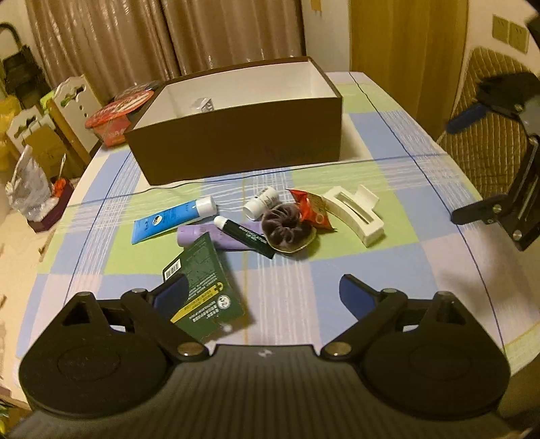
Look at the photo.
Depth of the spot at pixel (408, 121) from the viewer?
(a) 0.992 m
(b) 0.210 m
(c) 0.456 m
(c) 0.456 m
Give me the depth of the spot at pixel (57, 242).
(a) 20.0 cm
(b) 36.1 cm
(b) 36.1 cm
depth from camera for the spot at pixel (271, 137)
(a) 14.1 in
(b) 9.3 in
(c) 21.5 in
(a) 14.1 in
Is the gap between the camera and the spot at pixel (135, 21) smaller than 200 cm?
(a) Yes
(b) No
(a) Yes
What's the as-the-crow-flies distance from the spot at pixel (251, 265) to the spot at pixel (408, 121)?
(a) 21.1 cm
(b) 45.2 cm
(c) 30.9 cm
(b) 45.2 cm
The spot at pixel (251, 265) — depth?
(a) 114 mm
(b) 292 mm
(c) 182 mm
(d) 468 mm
(b) 292 mm
